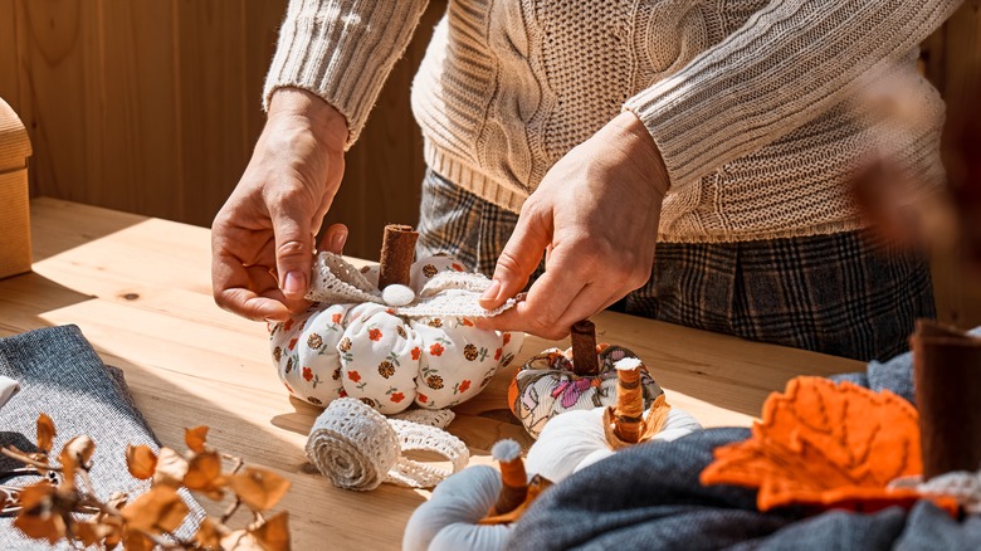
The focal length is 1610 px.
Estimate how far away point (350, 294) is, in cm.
120.6
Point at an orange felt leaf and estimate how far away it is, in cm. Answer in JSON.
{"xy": [826, 448], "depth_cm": 78.3}
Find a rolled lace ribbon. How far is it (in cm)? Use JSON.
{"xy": [379, 448], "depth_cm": 106.1}
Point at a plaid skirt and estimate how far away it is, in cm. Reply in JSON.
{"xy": [735, 281], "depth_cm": 142.3}
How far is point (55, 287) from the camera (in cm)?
150.0
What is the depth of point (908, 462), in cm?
77.3
